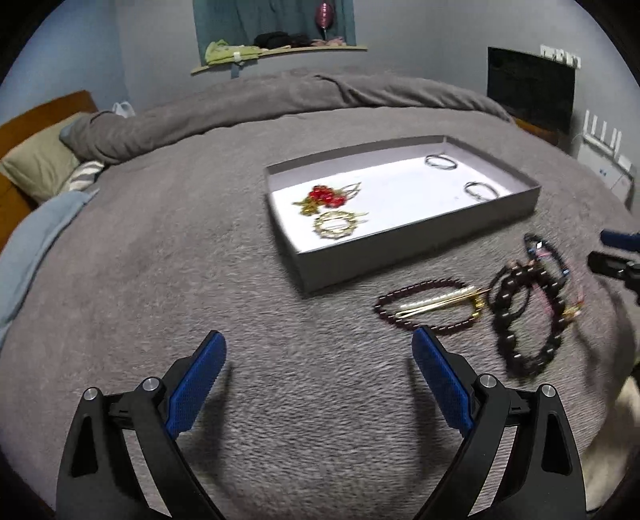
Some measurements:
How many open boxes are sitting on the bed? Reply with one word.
One
What's the distance from my viewpoint to the red bead brooch at 326,196 in centimeters?
25.8
Which of the pearl clip at 430,306 or the shallow grey tray at 420,244 is the shorter distance from the camera?
pearl clip
So which is further, the surface at 267,358 or the surface at 291,154?
surface at 291,154
Is the surface at 374,165 at a shallower depth than the surface at 524,205? Reply YES or NO.
NO
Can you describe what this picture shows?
A bed with a grey cover holds a shallow box with jewellery in it, with more bracelets and hair clips lying beside it and a gripper in the foreground.
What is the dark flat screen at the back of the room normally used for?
It is normally used for watching videos or displaying images.
